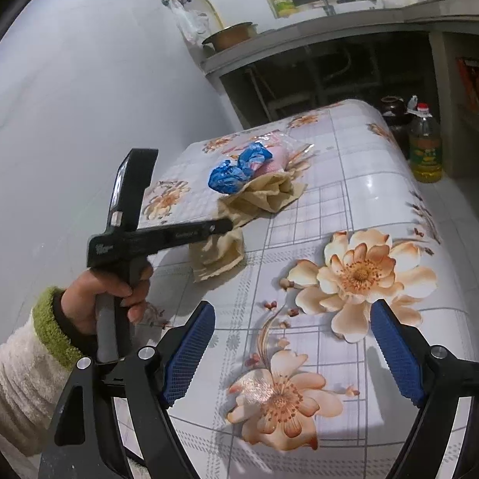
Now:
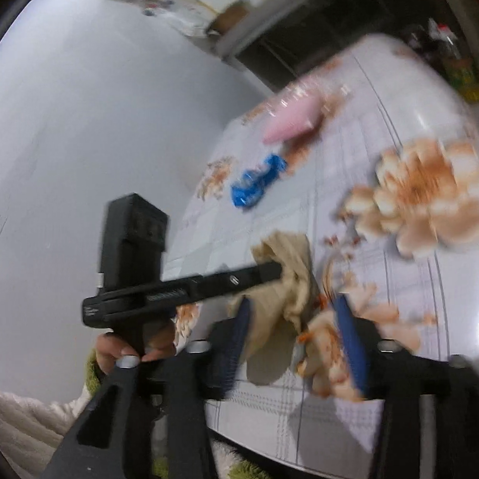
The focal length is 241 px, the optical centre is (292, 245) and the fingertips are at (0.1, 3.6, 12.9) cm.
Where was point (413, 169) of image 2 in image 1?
[359, 259]
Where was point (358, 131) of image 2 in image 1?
[316, 202]
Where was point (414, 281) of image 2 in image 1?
[342, 359]
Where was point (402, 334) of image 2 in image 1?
[327, 401]
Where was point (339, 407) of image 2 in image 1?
[266, 453]
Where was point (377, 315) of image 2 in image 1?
[305, 381]
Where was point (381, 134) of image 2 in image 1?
[337, 213]
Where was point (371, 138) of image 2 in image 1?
[326, 214]
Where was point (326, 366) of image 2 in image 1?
[255, 417]
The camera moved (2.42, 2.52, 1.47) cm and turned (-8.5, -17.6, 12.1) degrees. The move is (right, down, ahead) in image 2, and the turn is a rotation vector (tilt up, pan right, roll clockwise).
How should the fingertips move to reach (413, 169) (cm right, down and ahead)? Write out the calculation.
In image 1: (359, 259)
Lens distortion: too large to triangulate
Depth ≈ 18.5 cm
Right of the camera ≈ 10.7 cm
Down from the camera ≈ -6.7 cm
From the fingertips = (right, down, depth) − fingertips = (10.7, -6.7, 18.5) − (0.1, 3.6, 12.9) = (10.6, -10.3, 5.6) cm
If I closed now, would that point be between the fingertips? no
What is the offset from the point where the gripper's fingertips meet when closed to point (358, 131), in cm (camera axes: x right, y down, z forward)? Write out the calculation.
In image 1: (316, 202)
Lens distortion: too large to triangulate
Depth ≈ 27.0 cm
Right of the camera ≈ 8.4 cm
Down from the camera ≈ -14.3 cm
From the fingertips = (right, down, depth) − fingertips = (8.4, -14.3, 27.0) − (0.1, 3.6, 12.9) = (8.3, -17.9, 14.1) cm
If I closed now, would that point be between the fingertips? no
